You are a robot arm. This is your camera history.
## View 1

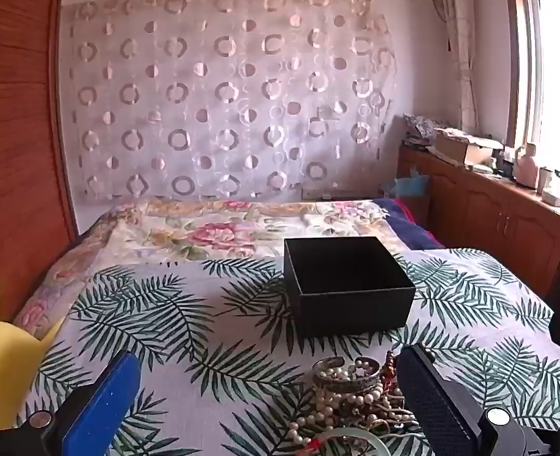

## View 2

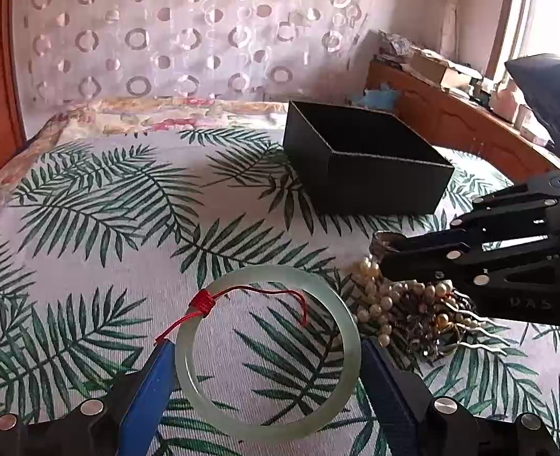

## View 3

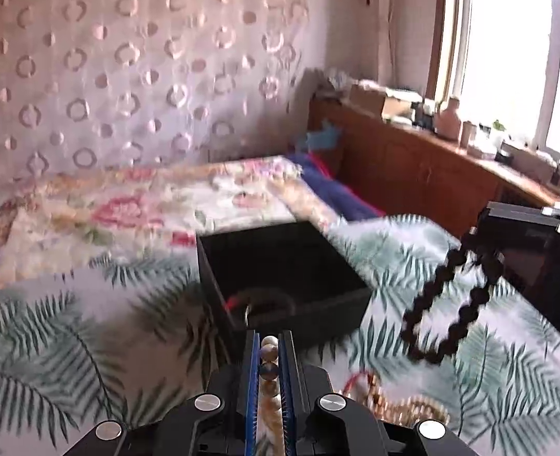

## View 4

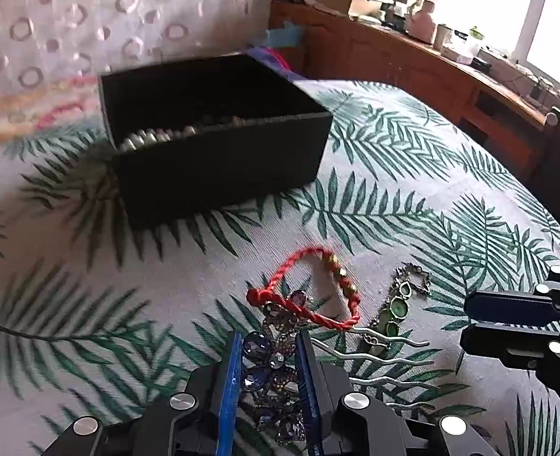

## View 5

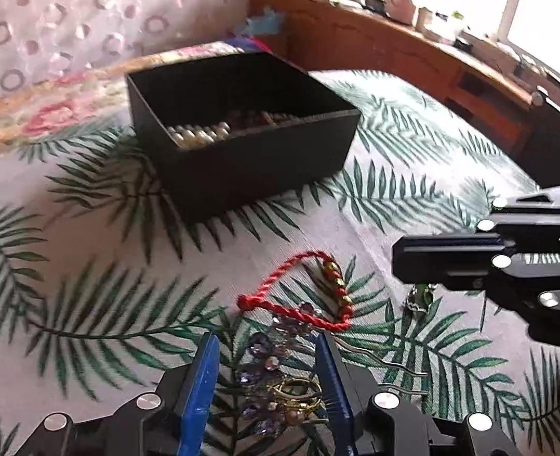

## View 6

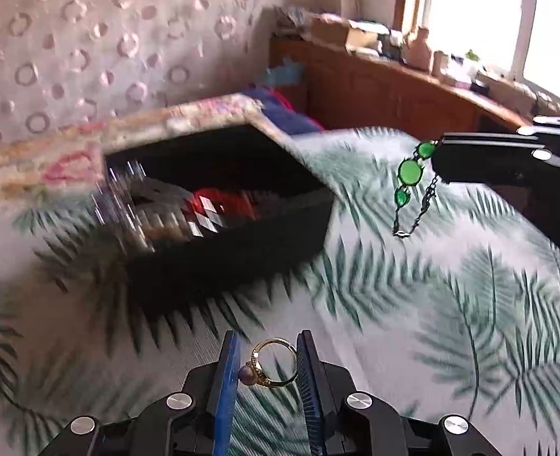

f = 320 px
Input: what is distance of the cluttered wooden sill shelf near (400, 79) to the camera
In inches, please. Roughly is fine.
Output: Depth: 51 in.
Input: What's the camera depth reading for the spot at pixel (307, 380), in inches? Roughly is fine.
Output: It's roughly 3 in from the lens.
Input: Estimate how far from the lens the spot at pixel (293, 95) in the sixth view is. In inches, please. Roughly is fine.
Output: Maybe 70 in.
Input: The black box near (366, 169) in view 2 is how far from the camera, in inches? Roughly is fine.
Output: Around 9 in.
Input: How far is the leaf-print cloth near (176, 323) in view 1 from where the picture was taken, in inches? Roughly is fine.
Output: The leaf-print cloth near (176, 323) in view 1 sits about 13 in away.
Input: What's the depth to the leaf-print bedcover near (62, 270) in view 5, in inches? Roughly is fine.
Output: Looks like 6 in.
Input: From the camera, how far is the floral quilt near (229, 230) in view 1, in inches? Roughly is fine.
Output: Close to 51 in.
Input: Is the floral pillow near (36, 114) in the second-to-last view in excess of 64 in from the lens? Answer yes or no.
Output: No
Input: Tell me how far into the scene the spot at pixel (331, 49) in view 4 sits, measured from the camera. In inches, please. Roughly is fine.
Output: I'd estimate 62 in.
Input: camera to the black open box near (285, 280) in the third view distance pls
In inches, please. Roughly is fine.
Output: Roughly 13 in from the viewpoint.
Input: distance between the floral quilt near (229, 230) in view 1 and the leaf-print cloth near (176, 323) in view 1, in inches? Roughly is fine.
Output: Estimated: 38 in.
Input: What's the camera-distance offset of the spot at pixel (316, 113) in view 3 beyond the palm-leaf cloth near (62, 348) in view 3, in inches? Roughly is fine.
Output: About 77 in further away.
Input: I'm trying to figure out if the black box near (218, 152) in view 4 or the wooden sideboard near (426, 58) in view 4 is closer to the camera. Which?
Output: Looks like the black box.
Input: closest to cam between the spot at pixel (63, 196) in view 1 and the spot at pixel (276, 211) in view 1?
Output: The spot at pixel (63, 196) in view 1 is closer.
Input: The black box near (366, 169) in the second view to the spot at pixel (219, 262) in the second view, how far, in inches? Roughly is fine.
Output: It comes to 5 in.
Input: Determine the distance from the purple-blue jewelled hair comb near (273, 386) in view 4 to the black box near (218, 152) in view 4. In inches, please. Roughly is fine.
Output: It comes to 4 in.
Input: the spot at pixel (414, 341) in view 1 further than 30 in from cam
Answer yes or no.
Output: No
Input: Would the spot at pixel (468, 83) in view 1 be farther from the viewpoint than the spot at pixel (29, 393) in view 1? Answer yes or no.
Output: Yes
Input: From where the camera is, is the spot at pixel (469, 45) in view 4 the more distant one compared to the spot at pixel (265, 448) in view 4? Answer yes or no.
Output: Yes
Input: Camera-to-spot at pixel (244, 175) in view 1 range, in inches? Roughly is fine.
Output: It's about 86 in away.
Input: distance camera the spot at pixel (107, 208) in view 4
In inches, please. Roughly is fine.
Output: Roughly 7 in.
